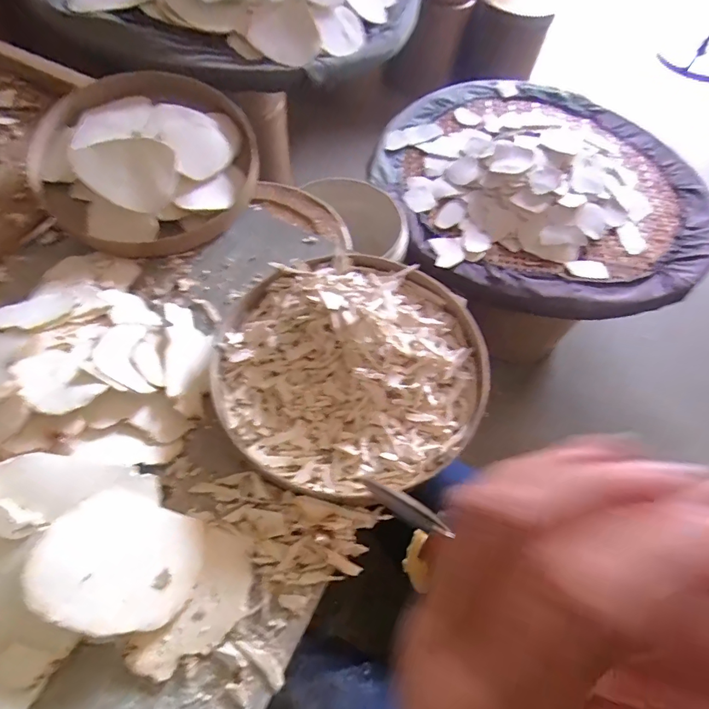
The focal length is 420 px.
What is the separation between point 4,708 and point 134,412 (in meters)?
0.247

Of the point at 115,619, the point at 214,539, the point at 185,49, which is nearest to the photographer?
the point at 115,619

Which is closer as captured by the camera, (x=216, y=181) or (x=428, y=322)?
(x=428, y=322)

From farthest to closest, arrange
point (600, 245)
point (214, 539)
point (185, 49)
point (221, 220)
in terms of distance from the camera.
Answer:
point (600, 245)
point (185, 49)
point (221, 220)
point (214, 539)

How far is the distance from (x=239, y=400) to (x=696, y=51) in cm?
197.0

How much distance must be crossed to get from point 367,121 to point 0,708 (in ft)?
4.214

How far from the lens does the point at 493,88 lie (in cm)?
109.5

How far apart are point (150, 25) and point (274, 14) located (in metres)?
0.237

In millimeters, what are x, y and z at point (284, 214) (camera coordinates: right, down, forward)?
(-112, -222, 659)

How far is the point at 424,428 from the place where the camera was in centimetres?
44.9

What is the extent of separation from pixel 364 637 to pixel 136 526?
0.388 meters

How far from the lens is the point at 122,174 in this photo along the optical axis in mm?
545

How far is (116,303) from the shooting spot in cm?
50.9

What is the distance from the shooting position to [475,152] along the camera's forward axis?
3.252 feet

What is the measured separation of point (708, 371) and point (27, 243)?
5.103 ft

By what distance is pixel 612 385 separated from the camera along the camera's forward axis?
1236 millimetres

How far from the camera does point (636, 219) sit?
0.946m

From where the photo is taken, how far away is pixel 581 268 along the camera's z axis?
87.9 centimetres

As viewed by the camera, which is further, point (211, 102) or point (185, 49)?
point (185, 49)

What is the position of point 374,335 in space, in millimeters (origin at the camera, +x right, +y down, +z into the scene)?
(22, -21, 454)

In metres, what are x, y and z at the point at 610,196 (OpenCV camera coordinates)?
(0.570, -0.353, 0.926)

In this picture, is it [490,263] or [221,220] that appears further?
[490,263]

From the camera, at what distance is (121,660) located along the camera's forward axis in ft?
1.165
